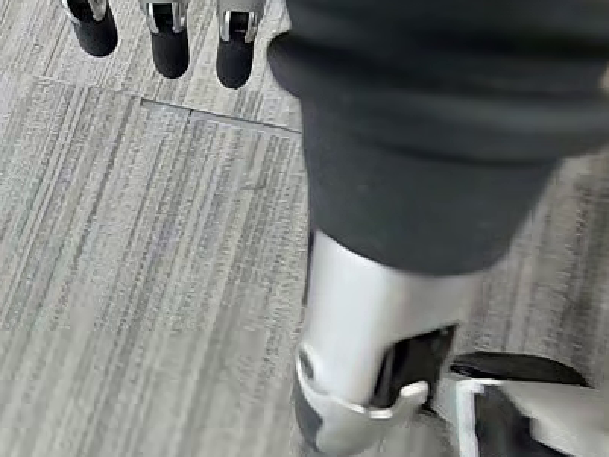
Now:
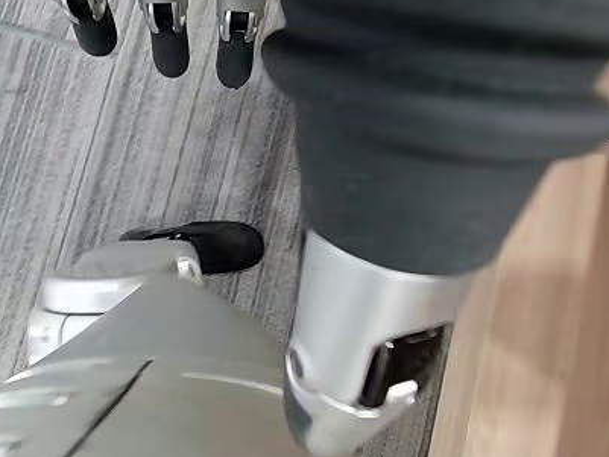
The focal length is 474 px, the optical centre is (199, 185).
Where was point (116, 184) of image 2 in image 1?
hidden
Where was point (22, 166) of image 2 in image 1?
[261, 266]
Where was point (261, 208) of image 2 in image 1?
[580, 340]
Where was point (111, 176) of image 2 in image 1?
hidden
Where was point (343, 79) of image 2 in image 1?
on the gripper
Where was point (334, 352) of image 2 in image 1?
on the gripper
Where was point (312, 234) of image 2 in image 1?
on the gripper
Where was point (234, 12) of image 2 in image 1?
on the gripper
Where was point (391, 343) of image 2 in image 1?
on the gripper
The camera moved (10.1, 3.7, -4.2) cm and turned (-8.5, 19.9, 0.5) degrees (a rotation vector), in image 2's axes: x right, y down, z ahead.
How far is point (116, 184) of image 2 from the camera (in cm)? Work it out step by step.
In image 1: hidden, so can't triangulate
Depth: about 59.5 cm
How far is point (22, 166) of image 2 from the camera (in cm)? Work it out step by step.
In image 1: (261, 266)
Lens distortion: small
Corrected for the turn = (261, 266) rotated by (8.5, -19.9, -0.5) degrees = (95, 195)
Disparity in x = 95 - 22 = 73 px
Pixels from centre = 95 - 199 = -104 px
Depth = (focal length * move right - pixels from centre * move ahead) / disparity = (474 * 10.1 - (-104) * (-4.2)) / 73 = (4787.4 - 436.8) / 73 = 4350.6 / 73 = 59.6 cm
